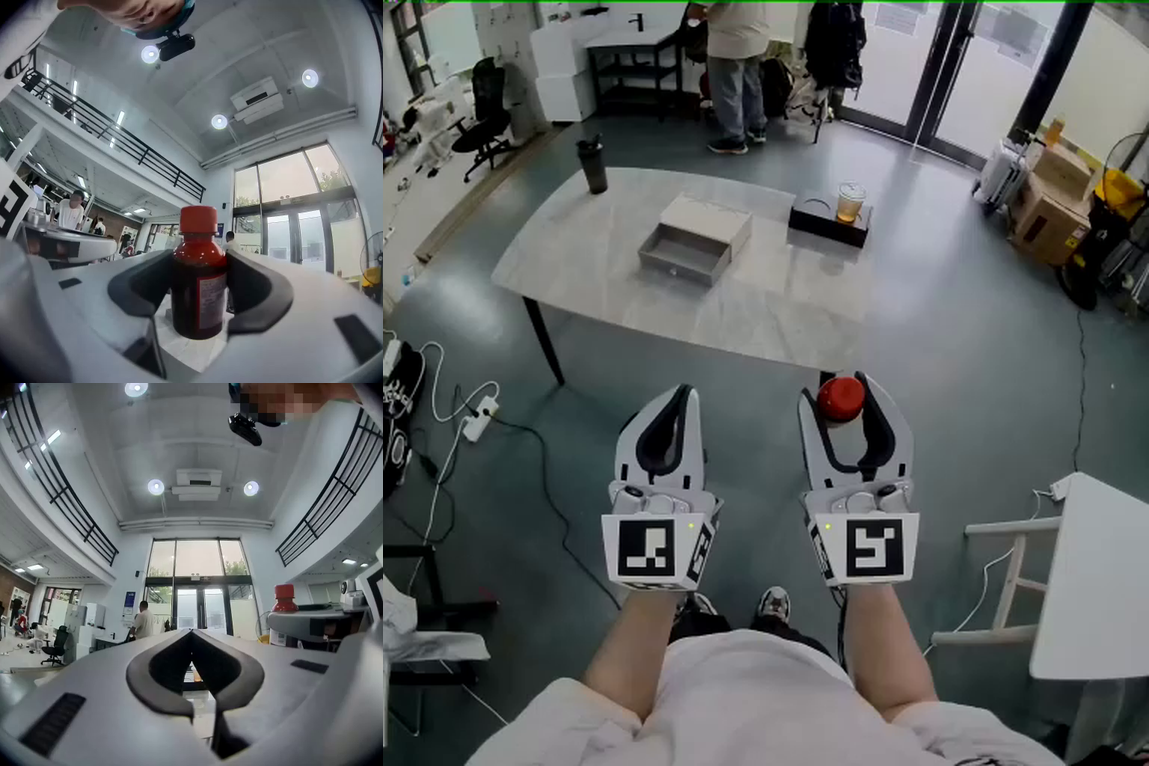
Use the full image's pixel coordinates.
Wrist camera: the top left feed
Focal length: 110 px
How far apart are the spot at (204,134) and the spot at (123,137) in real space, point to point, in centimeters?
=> Approximately 336.6 cm
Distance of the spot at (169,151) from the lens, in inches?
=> Approximately 161.3 in
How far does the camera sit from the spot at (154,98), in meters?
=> Approximately 3.900 m
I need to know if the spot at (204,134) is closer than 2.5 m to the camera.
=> No
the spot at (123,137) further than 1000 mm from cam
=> Yes
